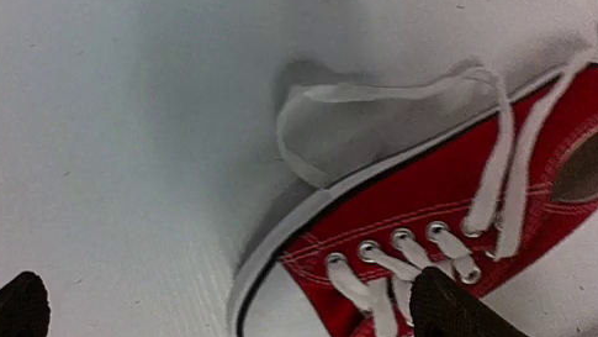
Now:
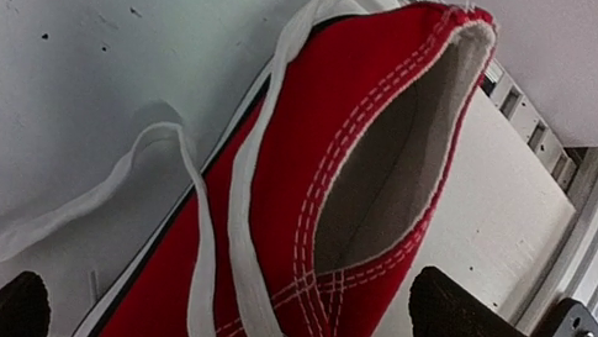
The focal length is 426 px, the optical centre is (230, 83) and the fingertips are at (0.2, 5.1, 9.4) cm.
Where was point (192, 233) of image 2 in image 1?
[493, 136]
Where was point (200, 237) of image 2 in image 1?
[502, 135]
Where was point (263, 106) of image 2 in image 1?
[555, 86]
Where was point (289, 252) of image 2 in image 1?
[543, 166]
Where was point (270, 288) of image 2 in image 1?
[529, 181]
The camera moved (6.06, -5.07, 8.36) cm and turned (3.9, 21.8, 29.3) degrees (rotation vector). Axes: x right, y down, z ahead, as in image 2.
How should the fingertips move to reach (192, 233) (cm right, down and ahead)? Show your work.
Match in image 1: (493, 136)
Lens distortion: too large to triangulate
Estimated depth ≈ 11.8 cm
Right of the camera ≈ -1.1 cm
Down from the camera ≈ 4.4 cm
From the fingertips = (right, down, depth) − fingertips = (-1.1, 4.4, 11.8) − (0.2, 5.1, 9.4) = (-1.3, -0.7, 2.4) cm
Would the fingertips close on that exact spot? no
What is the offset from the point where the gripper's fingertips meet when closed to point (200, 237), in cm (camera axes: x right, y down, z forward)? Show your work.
Match in image 1: (502, 135)
Lens distortion: too large to triangulate
Estimated depth ≈ 11.1 cm
Right of the camera ≈ -0.8 cm
Down from the camera ≈ 4.2 cm
From the fingertips = (right, down, depth) − fingertips = (-0.8, 4.2, 11.1) − (0.2, 5.1, 9.4) = (-1.0, -0.9, 1.7) cm
Would the fingertips close on that exact spot? no
